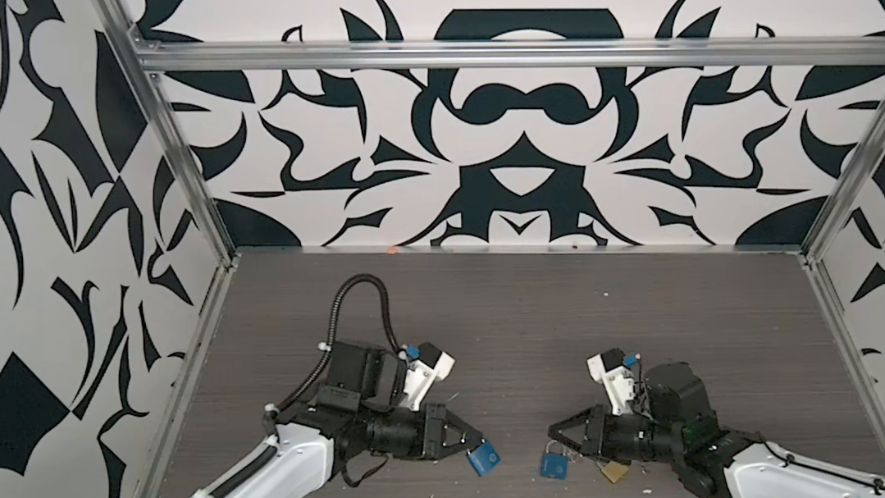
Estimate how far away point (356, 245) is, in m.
1.28
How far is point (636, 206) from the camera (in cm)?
121.3
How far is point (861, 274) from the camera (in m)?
1.12
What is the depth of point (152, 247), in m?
1.05
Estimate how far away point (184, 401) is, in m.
1.08
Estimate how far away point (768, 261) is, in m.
1.27
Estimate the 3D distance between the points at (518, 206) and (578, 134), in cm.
18.9
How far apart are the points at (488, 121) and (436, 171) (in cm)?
14.0
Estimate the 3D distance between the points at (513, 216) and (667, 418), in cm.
62.7
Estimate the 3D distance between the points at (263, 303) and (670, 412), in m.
0.83
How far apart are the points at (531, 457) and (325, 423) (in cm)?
40.8
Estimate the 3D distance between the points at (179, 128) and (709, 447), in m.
0.98
